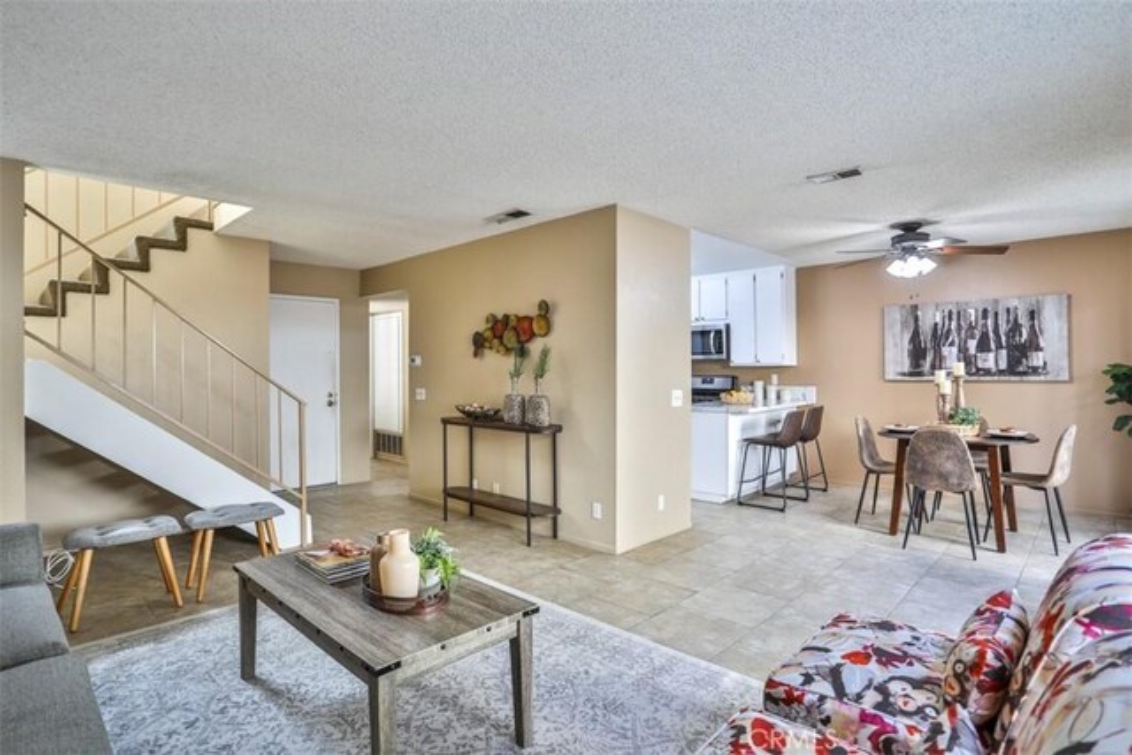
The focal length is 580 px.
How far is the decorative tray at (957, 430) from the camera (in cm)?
456.2
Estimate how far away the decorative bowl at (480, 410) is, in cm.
500.0
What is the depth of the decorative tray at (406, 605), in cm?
200.8
